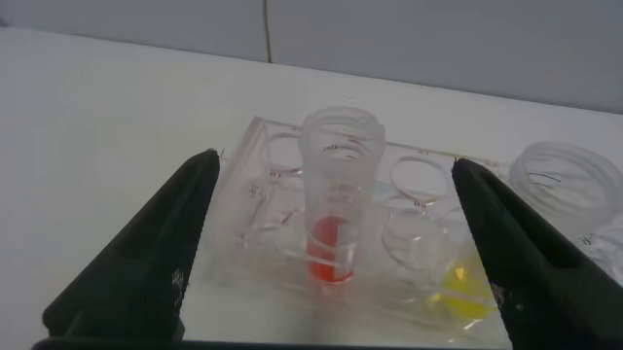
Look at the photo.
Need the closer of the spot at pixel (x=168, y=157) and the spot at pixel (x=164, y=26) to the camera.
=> Of the spot at pixel (x=168, y=157) and the spot at pixel (x=164, y=26), the camera is closer to the spot at pixel (x=168, y=157).
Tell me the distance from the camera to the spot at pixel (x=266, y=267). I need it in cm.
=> The image puts the spot at pixel (x=266, y=267) at a depth of 20.5 centimetres.
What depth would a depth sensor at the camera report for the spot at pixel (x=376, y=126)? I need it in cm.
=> The image puts the spot at pixel (x=376, y=126) at a depth of 29.8 centimetres.
